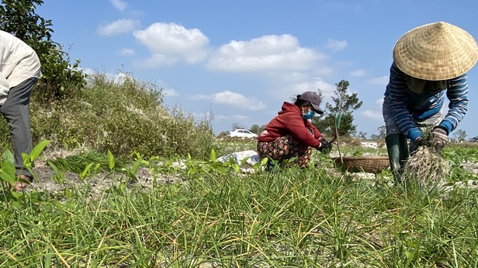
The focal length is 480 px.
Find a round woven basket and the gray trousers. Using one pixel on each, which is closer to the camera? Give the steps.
Round woven basket: at (363, 163), depth ≈ 364.8 cm
Gray trousers: at (10, 114), depth ≈ 266.1 cm
Compare the depths: 266.1 < 364.8
Closer: gray trousers
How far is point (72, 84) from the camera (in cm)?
542.1
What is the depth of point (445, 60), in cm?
241.7
